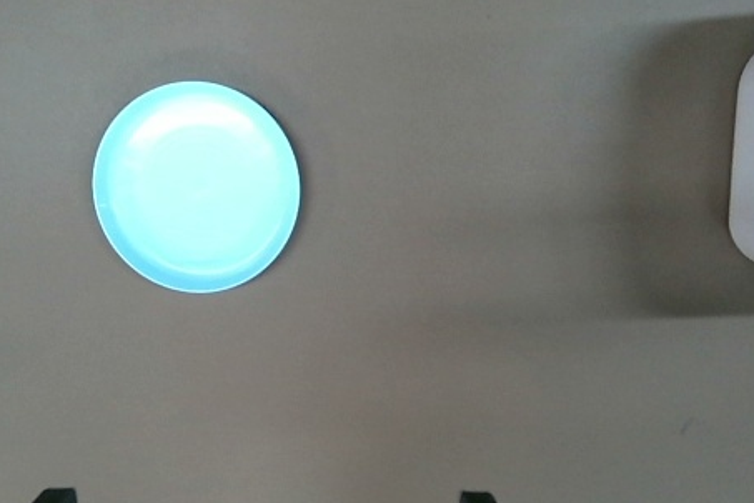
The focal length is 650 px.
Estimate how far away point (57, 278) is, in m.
0.610
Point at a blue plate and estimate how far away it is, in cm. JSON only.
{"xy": [197, 172], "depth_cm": 57.5}
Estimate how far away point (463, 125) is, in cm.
56.0
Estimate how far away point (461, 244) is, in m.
0.582
